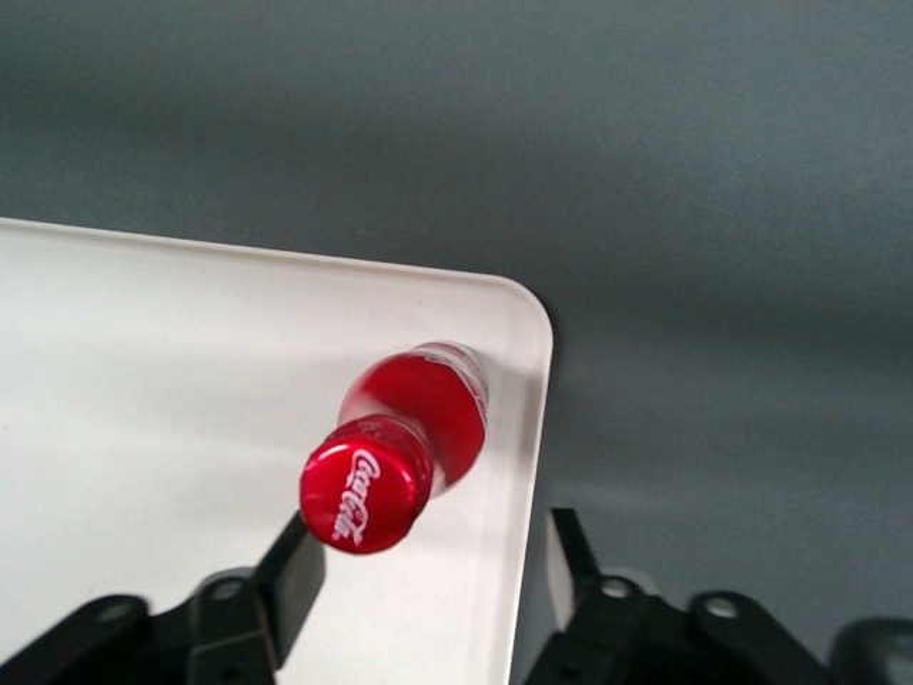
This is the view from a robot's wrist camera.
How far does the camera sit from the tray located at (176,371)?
about 308 mm
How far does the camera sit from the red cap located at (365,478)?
about 120 mm
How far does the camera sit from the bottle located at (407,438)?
about 128 mm
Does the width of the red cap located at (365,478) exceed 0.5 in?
yes
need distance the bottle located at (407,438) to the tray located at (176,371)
about 234 mm
